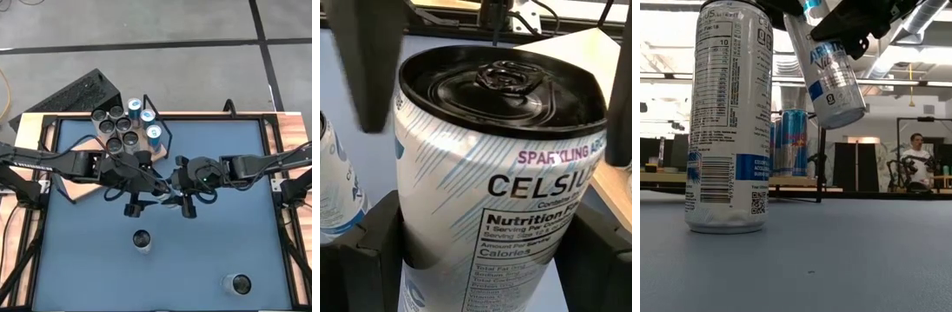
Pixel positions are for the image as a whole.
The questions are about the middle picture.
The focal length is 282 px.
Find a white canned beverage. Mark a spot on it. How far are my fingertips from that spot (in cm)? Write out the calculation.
Where the fingertips would meet: pixel (482, 205), depth ≈ 10.9 cm
White canned beverage: pixel (503, 174), depth ≈ 5.8 cm
Ahead = object depth − fingertip depth = 5.8 − 10.9 = -5.1 cm
Right of the fingertips ≈ -0.1 cm
Down from the fingertips ≈ -1.5 cm
Total distance = √(ahead² + right² + down²) = √((-5.1)² + (-0.1)² + (-1.5)²) = 5.3 cm
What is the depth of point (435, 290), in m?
0.087
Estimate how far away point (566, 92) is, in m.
0.076
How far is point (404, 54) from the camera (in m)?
0.472
